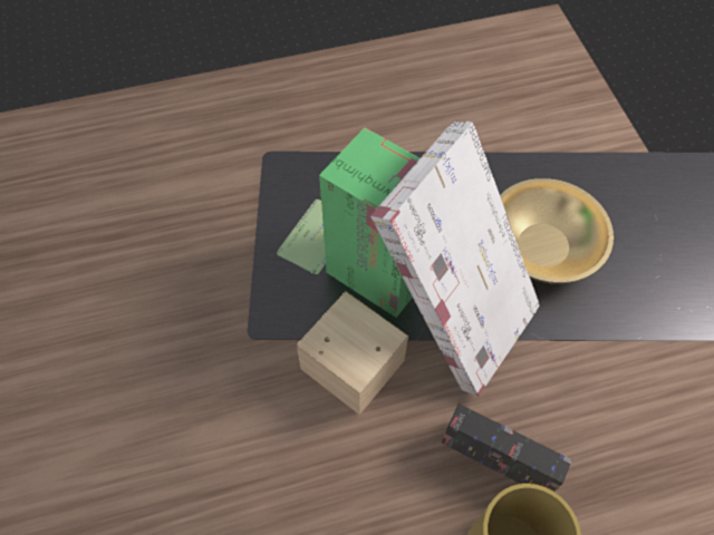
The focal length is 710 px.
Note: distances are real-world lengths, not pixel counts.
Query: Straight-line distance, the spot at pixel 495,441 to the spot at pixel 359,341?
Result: 151 millimetres
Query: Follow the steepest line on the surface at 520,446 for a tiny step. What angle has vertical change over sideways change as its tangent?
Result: 0°
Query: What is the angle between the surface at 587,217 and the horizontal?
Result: 48°
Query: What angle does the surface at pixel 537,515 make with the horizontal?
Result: 90°
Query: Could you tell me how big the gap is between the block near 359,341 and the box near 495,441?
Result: 74 millimetres
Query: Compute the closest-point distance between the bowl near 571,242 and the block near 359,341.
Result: 143 millimetres
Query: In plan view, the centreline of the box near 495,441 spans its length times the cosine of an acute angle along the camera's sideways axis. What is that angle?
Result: 28°
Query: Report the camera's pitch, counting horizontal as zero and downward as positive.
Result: 60°
